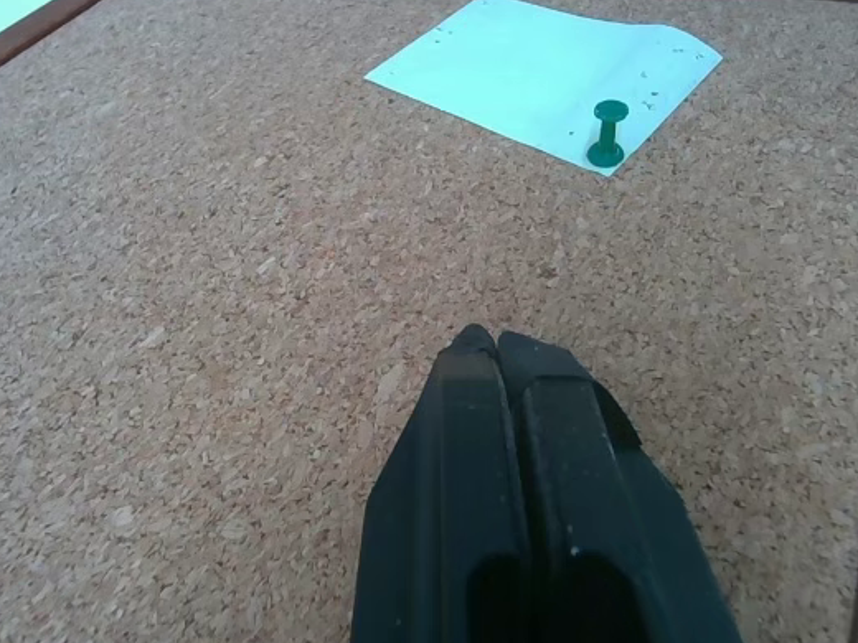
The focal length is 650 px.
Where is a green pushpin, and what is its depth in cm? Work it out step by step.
Pixel: (609, 134)
Edge pixels: (605, 167), (610, 100)
Apparent size = √((610 - 605)² + (167 - 100)²) = 67 px
True size ≈ 1.4 cm
Depth = focal length · true size / apparent size = 650 · 1.4 / 67 = 13.6 cm
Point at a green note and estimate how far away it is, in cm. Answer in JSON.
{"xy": [540, 56], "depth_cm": 16.2}
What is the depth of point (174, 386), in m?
0.113
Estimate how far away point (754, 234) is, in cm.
11.5
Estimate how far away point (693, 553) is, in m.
0.061
